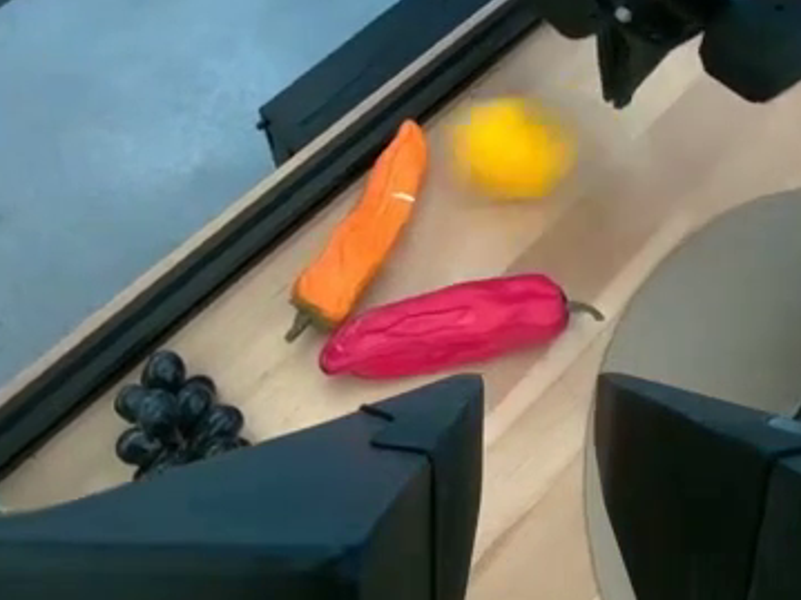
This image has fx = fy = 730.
Width of the orange toy carrot please.
0.033 m, roughly.
wondering how long the orange toy carrot is
Looks like 0.129 m.
The orange toy carrot — depth?
Approximately 0.379 m.
From the camera, how far is the long red toy pepper?
It's about 0.357 m away.
